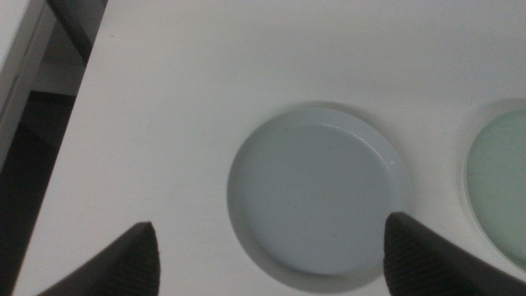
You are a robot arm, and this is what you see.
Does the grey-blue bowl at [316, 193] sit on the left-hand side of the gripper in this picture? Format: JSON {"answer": false}
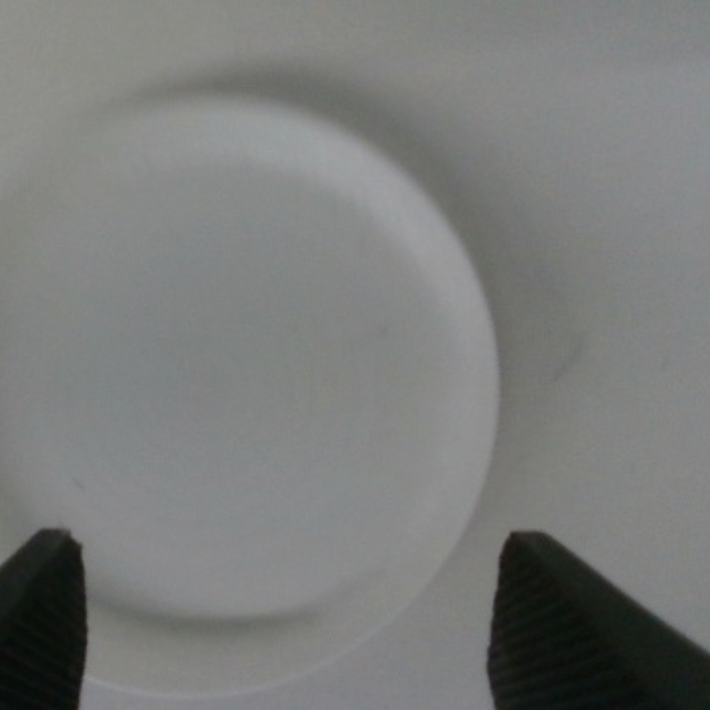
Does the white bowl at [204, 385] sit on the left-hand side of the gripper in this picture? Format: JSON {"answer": true}
